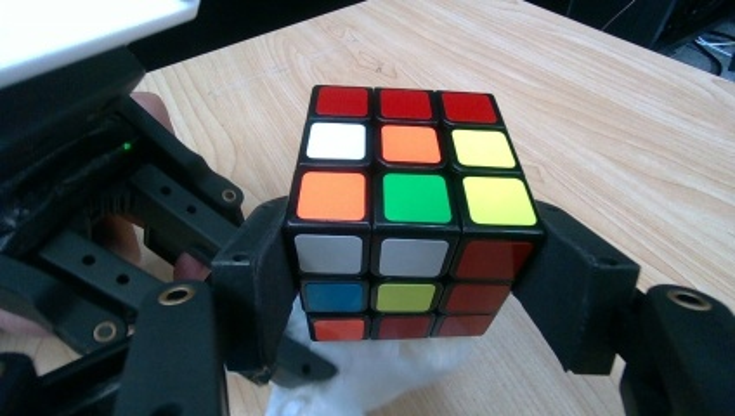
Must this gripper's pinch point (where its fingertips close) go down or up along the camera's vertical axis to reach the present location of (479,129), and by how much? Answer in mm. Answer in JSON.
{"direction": "up", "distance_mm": 25}

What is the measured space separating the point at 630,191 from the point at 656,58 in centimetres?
17.2

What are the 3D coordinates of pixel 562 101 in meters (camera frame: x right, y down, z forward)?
(0.150, -0.081, 0.287)

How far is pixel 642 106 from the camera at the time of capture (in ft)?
0.902

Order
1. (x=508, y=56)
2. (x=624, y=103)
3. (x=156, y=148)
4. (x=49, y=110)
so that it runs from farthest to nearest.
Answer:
(x=508, y=56)
(x=624, y=103)
(x=156, y=148)
(x=49, y=110)

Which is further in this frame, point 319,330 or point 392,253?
point 319,330

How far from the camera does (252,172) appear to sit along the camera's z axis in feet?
0.853

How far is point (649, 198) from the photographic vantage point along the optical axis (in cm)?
21.9

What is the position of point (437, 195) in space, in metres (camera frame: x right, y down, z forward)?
(0.014, -0.002, 0.074)

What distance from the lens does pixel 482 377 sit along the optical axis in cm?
16.3

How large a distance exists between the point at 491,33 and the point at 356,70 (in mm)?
141

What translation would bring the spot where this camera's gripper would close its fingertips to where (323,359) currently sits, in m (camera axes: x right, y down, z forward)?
(-0.023, 0.043, 0.009)

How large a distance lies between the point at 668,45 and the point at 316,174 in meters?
1.617

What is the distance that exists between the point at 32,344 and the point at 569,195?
0.302m

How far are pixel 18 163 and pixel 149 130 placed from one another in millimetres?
40

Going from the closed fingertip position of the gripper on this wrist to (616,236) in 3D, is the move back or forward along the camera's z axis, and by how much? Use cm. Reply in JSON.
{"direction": "forward", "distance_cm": 9.1}

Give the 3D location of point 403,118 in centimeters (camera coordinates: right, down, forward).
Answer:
(0.9, -2.1, 8.9)

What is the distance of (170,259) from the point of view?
14.6cm

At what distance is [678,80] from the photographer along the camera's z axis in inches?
11.52

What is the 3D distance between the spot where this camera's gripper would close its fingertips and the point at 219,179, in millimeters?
67

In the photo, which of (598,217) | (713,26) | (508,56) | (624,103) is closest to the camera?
(598,217)

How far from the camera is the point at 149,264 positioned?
215 millimetres

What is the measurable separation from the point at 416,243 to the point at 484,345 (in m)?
0.122

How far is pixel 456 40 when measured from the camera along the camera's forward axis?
362mm

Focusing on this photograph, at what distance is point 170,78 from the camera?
35.6 centimetres

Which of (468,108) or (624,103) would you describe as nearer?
(468,108)

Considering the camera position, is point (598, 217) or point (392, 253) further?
point (598, 217)
